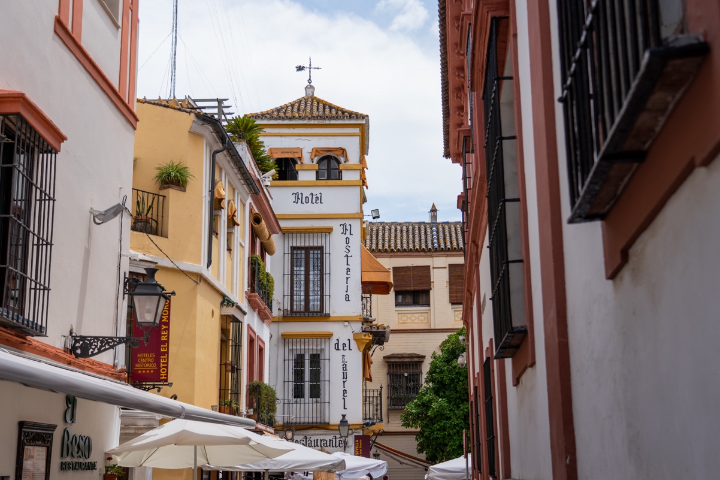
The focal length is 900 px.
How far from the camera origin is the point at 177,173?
16.1m

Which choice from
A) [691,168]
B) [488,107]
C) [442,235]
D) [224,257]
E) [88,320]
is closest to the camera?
[691,168]

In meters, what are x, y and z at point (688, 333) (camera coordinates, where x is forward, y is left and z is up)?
(2.46, -0.90, -0.26)

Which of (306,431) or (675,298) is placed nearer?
(675,298)

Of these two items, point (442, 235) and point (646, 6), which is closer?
point (646, 6)

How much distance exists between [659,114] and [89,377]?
223 inches

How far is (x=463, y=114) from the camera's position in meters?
17.0

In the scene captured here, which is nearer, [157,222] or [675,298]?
[675,298]

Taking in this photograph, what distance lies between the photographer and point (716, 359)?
2.22 meters

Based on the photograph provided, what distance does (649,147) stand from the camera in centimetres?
269

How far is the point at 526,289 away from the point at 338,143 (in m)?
25.5

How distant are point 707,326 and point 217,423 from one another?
919 centimetres

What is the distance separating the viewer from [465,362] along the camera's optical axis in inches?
1023

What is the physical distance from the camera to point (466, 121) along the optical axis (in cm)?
1685

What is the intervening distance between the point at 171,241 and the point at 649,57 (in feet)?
48.1

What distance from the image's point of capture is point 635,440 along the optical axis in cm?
322

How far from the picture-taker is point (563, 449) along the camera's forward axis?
453cm

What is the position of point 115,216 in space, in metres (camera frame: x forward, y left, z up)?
(10.00, 2.73, 0.26)

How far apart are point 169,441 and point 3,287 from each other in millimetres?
3438

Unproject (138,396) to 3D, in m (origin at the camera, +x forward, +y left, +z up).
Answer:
(7.60, 1.87, -1.32)

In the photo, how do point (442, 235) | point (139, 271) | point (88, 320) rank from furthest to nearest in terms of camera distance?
point (442, 235)
point (139, 271)
point (88, 320)

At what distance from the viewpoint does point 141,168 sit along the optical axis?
16.3m

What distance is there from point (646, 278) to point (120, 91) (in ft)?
30.3
